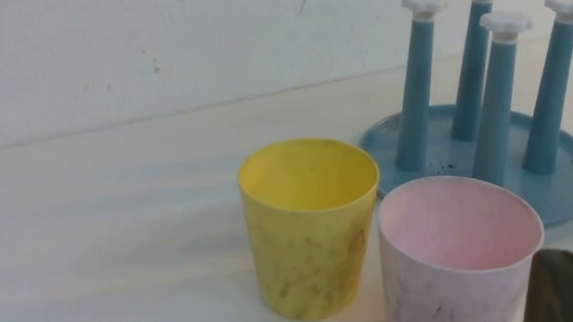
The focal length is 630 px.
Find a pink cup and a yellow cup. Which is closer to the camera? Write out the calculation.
Pink cup: pixel (462, 238), depth ≈ 34.2 cm
Yellow cup: pixel (308, 190), depth ≈ 38.9 cm
Depths: 34.2 < 38.9
Closer to the camera: pink cup
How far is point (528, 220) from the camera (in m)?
0.309
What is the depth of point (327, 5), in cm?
61.7
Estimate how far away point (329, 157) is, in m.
0.378
